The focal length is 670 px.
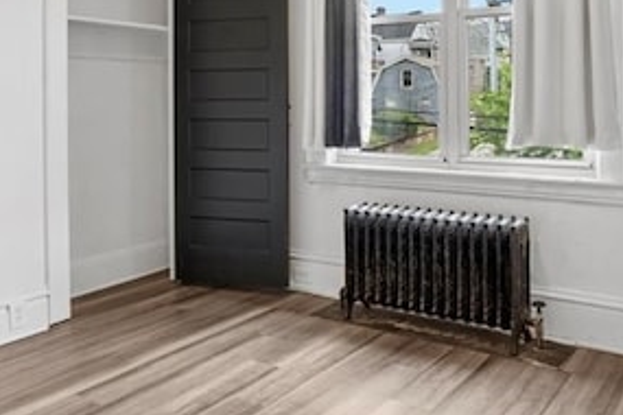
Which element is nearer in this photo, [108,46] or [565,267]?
[565,267]

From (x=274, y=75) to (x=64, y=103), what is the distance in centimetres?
124

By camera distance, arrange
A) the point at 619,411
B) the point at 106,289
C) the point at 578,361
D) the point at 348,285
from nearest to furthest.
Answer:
the point at 619,411 < the point at 578,361 < the point at 348,285 < the point at 106,289

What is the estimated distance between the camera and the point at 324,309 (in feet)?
13.3

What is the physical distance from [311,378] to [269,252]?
1.40 metres

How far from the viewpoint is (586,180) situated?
327cm

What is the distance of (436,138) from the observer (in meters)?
3.88

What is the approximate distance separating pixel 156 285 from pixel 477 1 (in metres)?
2.76

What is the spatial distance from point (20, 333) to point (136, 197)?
131cm

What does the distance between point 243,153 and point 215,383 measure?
168 cm

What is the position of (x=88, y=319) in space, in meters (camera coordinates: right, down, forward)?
(-1.23, 0.60, 3.98)

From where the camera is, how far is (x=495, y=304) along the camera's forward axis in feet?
11.0

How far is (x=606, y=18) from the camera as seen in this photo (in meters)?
2.98

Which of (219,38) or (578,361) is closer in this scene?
(578,361)

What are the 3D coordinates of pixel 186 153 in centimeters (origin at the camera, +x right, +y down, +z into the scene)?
(-82, -37, 454)

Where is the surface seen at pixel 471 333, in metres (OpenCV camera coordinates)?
(0.83, 0.63, 3.58)

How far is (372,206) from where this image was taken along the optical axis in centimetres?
387

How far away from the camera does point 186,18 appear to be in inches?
172

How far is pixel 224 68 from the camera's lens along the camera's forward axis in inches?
171

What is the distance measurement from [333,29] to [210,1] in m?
0.93

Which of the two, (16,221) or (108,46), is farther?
(108,46)

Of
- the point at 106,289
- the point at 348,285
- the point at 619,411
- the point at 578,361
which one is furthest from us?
the point at 106,289

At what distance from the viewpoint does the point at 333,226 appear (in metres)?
4.25
